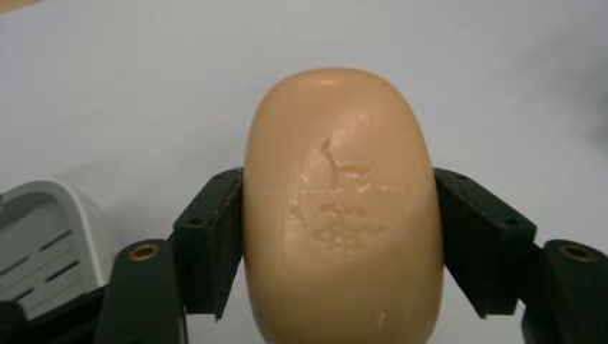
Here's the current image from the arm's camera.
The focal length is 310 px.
<question>At which pixel can you see the dish, and how far away, in centimetres? (Use "skip" if it's out of view.)</question>
<answer>(43, 240), 15.2 centimeters</answer>
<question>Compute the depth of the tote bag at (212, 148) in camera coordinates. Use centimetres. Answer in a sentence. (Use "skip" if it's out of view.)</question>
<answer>skip</answer>
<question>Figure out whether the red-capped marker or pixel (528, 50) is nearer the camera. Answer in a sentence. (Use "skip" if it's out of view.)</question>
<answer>skip</answer>
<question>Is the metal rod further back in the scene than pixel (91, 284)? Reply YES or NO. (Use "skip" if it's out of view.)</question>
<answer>skip</answer>
<question>I need the depth offset of pixel (194, 148) relative to the tan soap bar at (343, 208), please. Use centimetres. Answer in a sentence. (Use "skip" if it's out of view.)</question>
<answer>Behind the tan soap bar at (343, 208), at a greater camera distance, sits pixel (194, 148), by 14.5 centimeters.</answer>
<question>depth from camera for pixel (567, 65)
Use centimetres. Answer in a sentence.</question>
<answer>The z-distance from the camera to pixel (567, 65) is 27.1 centimeters.</answer>
